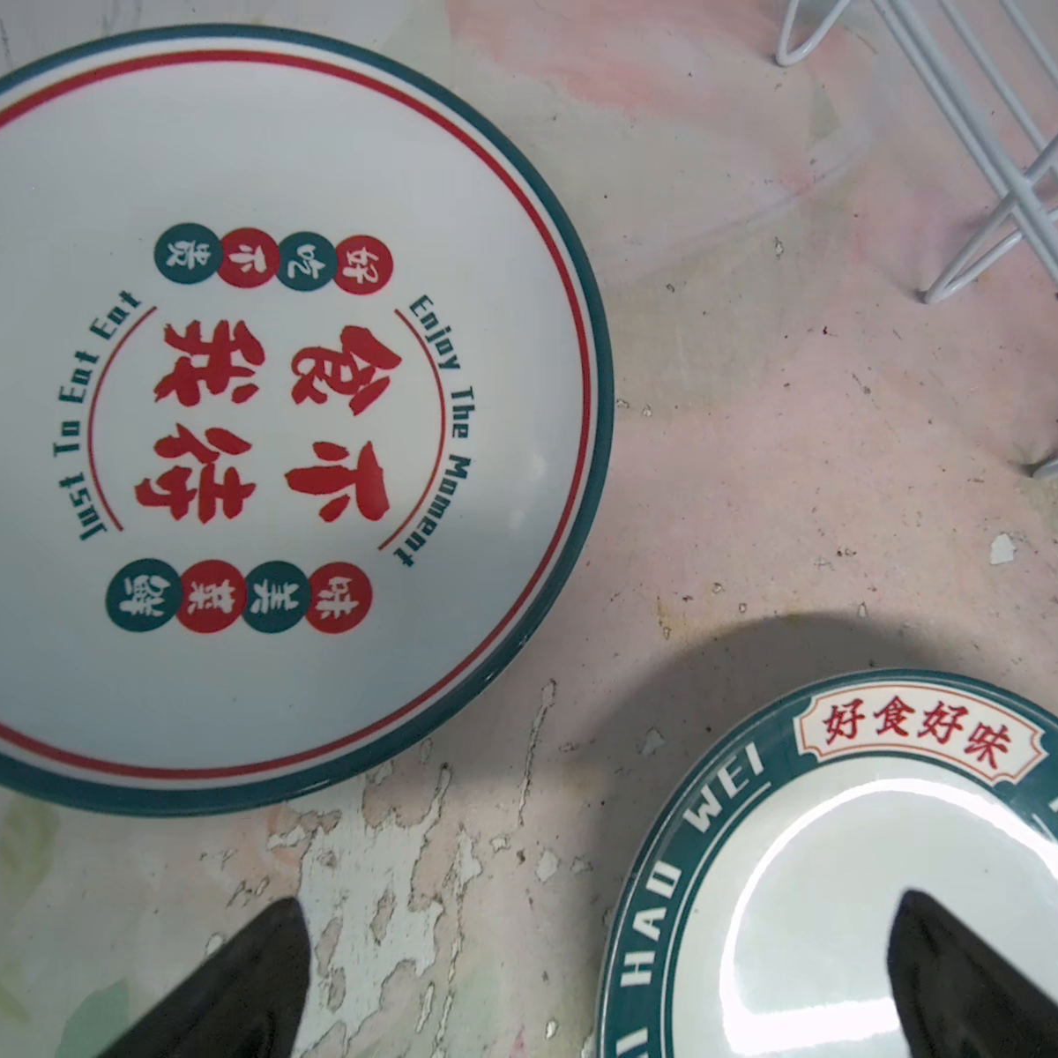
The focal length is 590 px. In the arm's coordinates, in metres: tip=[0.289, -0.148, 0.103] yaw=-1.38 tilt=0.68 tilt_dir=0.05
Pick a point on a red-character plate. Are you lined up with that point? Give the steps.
Red-character plate: pixel (191, 409)
Where the gripper would land if it went straight down: (553, 815)
Gap right in the picture ~ -0.106 m
Gap up in the picture ~ 0.110 m
Picture right, in the arm's axes = (cos(yaw), sin(yaw)) = (cos(-1.38), sin(-1.38)) = (0.190, -0.982)
Picture up, in the arm's axes = (-sin(yaw), cos(yaw)) = (0.982, 0.190)
Move = gap right * picture right + gap up * picture up = -0.106 * (0.190, -0.982) + 0.110 * (0.982, 0.190) = (0.088, 0.125) m
Goal = tip + move = (0.289, -0.148) + (0.088, 0.125) = (0.377, -0.023) m
Length of the move = sqrt(0.088**2 + 0.125**2) = 0.153 m
Lined up (within 0.02 m)? 0.153 >= 0.02, so no
